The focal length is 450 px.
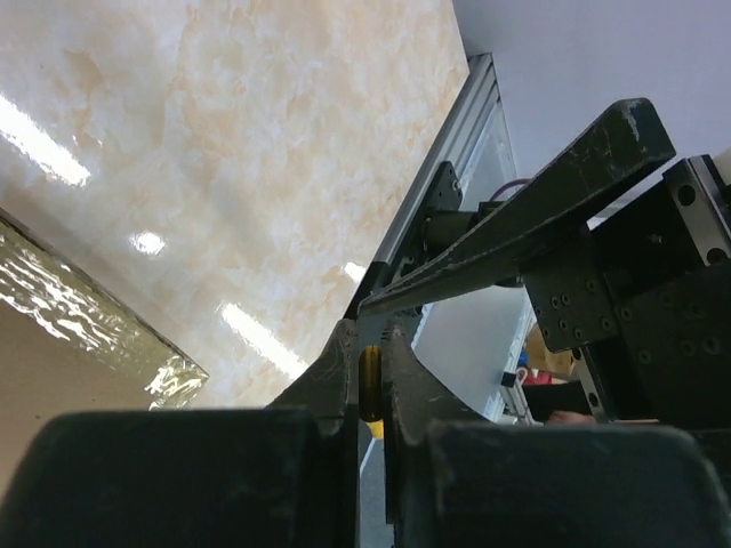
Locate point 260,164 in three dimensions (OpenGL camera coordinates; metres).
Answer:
(-0.080, 0.079, -0.322)

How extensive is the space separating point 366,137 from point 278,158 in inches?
4.75

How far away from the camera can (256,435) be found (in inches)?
1.31

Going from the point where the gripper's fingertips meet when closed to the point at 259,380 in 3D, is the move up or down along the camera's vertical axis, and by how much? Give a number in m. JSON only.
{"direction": "down", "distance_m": 0.063}

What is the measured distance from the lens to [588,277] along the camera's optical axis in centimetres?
16.4

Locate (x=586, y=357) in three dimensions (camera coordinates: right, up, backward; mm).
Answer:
(89, -34, -183)

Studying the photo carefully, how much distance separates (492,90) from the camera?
682 millimetres

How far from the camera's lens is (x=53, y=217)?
0.709 ft

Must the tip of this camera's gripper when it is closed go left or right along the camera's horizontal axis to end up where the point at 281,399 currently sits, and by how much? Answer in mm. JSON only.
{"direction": "left", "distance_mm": 18}

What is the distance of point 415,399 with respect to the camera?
0.08 m

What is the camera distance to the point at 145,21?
24.2 cm

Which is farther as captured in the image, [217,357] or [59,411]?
[217,357]

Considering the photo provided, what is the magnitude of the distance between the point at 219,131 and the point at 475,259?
8.16 inches

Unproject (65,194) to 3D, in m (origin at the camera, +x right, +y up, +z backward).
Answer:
(-0.152, 0.040, -0.220)

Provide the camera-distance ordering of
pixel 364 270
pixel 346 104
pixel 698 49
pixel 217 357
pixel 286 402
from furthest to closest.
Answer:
pixel 698 49 > pixel 364 270 > pixel 346 104 > pixel 217 357 > pixel 286 402

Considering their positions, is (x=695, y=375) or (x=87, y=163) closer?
(x=695, y=375)

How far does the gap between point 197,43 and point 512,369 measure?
833mm

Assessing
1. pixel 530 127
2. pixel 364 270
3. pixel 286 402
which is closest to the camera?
pixel 286 402

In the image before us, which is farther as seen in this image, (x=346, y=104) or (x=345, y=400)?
(x=346, y=104)

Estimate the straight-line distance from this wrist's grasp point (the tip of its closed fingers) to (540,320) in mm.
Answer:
89

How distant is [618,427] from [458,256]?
0.13 meters

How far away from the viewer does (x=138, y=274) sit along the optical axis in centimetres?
25.6

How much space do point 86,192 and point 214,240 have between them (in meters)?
0.08

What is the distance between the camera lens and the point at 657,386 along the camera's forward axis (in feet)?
0.47

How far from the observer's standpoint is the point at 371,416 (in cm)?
10.8

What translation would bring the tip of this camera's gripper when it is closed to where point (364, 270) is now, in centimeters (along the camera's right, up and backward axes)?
(-0.7, 2.4, -30.3)

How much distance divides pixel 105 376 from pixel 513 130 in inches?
28.20
